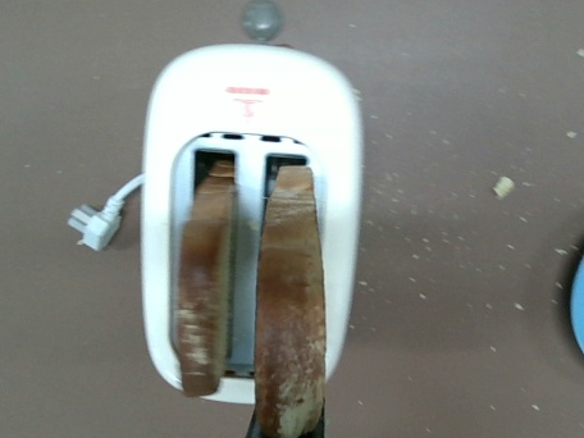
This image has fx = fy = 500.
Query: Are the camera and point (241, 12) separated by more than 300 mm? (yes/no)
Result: yes
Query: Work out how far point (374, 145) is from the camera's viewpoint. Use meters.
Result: 0.439 m
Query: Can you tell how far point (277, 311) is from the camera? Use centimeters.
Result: 12.6 cm
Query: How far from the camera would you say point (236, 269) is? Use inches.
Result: 11.9 in
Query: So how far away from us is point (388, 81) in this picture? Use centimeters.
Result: 42.9 cm
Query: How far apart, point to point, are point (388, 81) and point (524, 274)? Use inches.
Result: 8.6 in
